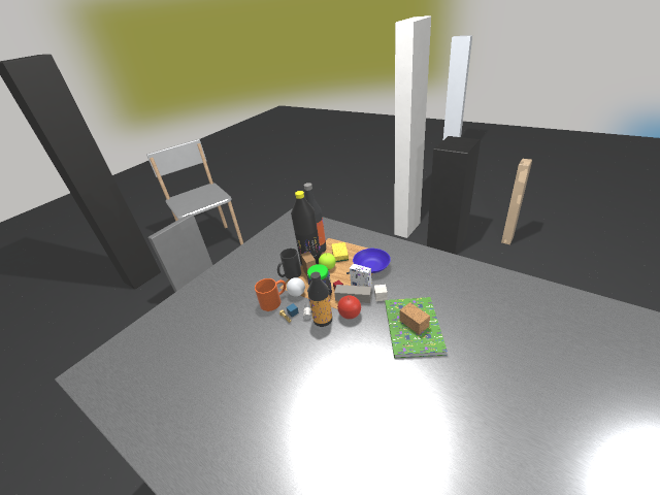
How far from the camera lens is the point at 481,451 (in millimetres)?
803

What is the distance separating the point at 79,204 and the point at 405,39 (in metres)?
2.357

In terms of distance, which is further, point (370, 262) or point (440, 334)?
point (370, 262)

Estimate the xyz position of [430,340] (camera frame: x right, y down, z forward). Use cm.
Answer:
(29.7, 27.6, 104.2)

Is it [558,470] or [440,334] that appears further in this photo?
[440,334]

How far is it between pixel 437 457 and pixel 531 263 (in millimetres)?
2119

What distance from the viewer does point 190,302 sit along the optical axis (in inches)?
51.66

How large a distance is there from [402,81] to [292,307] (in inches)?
68.68

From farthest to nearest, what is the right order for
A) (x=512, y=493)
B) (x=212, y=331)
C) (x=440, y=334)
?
(x=212, y=331) > (x=440, y=334) > (x=512, y=493)

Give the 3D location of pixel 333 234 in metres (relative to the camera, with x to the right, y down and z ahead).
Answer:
(0.016, -0.058, 1.578)

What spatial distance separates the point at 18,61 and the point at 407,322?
2.370 m

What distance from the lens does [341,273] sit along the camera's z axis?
1.354m

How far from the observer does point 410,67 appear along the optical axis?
85.42 inches

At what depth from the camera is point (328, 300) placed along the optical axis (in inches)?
43.52

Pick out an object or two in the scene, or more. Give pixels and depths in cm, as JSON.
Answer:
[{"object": "bowl", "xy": [372, 259], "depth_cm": 139.7}, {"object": "box", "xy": [414, 318], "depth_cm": 105.6}, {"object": "mug", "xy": [271, 297], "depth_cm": 120.3}, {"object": "bottle", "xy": [305, 227], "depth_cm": 129.2}]

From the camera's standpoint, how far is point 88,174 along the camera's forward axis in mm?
2267

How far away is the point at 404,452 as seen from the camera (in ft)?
2.685

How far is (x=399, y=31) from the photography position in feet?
6.880
